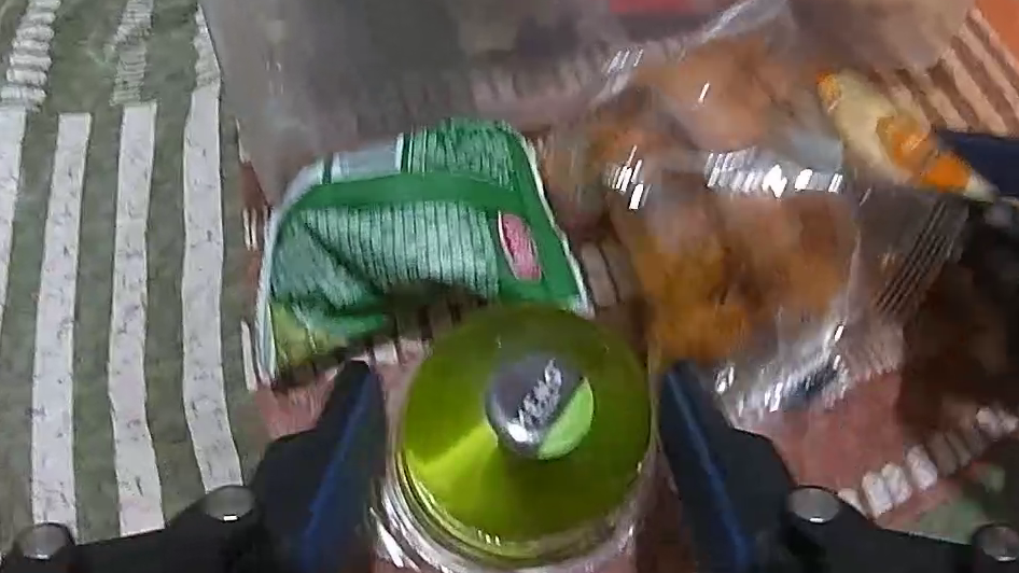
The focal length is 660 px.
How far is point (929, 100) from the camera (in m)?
0.215
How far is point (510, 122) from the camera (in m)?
0.174
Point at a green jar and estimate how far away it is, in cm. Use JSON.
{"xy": [524, 449], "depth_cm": 9.4}
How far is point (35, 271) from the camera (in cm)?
14.8
